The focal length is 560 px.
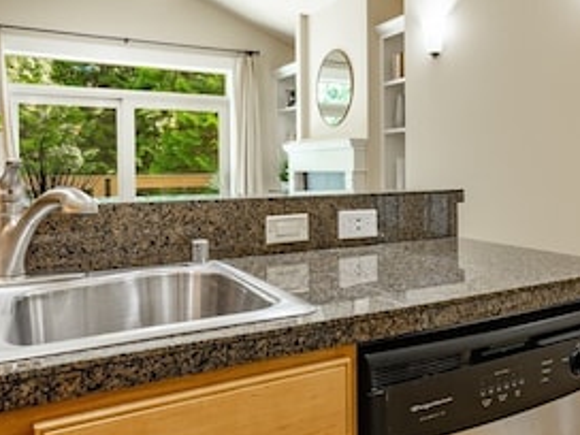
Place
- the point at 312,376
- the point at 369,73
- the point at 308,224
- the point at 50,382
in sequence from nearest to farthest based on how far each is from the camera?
1. the point at 50,382
2. the point at 312,376
3. the point at 308,224
4. the point at 369,73

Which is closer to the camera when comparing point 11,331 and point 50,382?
point 50,382

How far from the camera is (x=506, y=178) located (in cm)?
292

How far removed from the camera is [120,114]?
5492 mm

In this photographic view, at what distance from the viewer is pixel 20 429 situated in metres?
0.74

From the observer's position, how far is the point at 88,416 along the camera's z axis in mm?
757

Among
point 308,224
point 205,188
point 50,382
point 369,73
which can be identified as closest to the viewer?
point 50,382

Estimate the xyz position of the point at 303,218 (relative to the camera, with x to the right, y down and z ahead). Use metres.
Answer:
(0.05, 0.00, 1.53)

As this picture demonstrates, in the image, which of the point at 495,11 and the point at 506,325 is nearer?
the point at 506,325

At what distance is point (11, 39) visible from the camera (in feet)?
16.6

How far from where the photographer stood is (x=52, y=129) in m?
5.25

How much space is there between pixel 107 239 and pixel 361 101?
11.1 ft

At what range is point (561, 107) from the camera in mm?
2549

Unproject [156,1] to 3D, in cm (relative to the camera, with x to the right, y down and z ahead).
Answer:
(-125, -213, 557)

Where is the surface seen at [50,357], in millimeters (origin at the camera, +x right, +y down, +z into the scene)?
(-288, 170, 762)

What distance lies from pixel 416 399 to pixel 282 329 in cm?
27

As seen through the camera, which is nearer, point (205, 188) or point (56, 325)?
point (56, 325)

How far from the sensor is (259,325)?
0.86 m

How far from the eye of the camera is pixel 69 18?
207 inches

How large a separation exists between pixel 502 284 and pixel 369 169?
3.38 meters

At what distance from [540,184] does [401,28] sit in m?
1.89

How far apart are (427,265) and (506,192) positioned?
6.11 feet

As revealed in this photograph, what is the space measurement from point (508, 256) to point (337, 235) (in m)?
0.47
